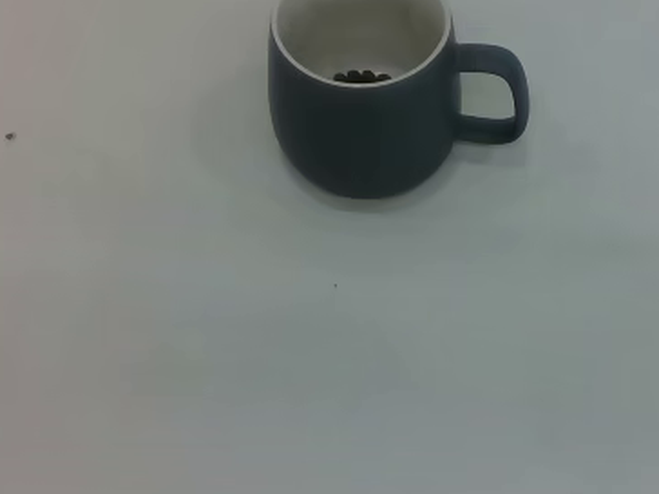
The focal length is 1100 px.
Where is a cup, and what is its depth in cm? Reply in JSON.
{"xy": [364, 102], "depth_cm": 49.9}
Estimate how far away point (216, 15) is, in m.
0.62
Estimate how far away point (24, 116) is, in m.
0.58
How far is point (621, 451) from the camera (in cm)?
50.0
